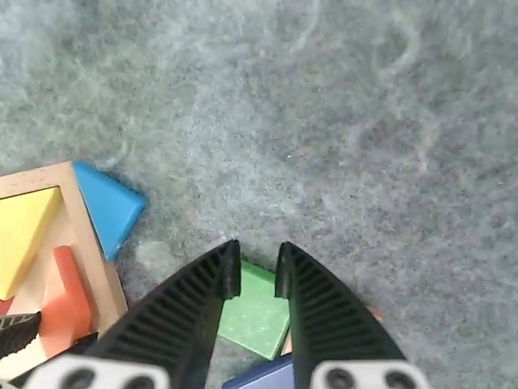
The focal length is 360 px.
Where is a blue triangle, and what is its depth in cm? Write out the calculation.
Location: (108, 206)
Edge pixels: (88, 213), (141, 193)
Apparent size = √((141 − 88)² + (213 − 193)²) = 57 px
Physical size ≈ 2.6 cm
Depth = focal length × physical size ÷ apparent size = 360 × 2.6 ÷ 57 = 16.4 cm
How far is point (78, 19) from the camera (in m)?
0.16
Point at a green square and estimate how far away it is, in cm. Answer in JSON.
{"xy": [254, 316], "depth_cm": 16.5}
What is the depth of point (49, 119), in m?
0.17
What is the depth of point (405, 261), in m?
0.16
